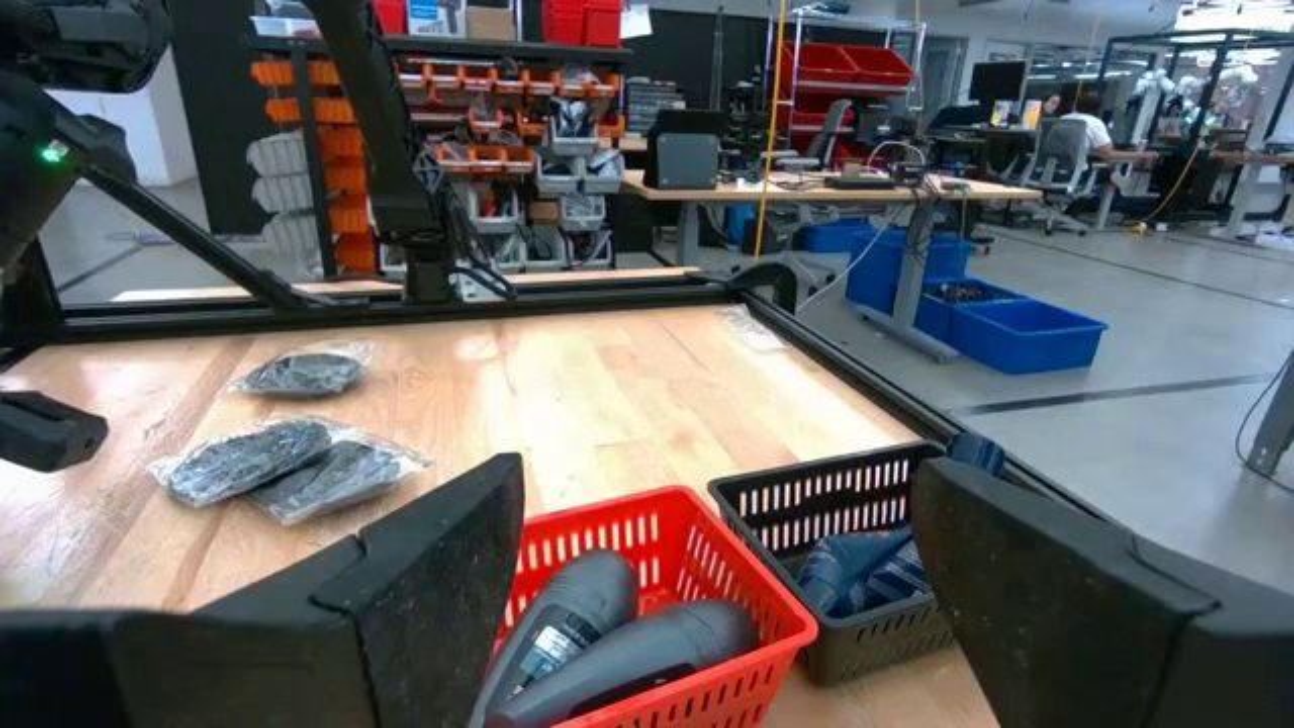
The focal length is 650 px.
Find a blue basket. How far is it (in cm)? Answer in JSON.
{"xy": [1022, 334], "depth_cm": 276.2}
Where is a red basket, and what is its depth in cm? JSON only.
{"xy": [658, 526], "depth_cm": 32.4}
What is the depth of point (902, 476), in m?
0.38
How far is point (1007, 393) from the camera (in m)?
2.67
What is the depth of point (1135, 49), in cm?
501.9
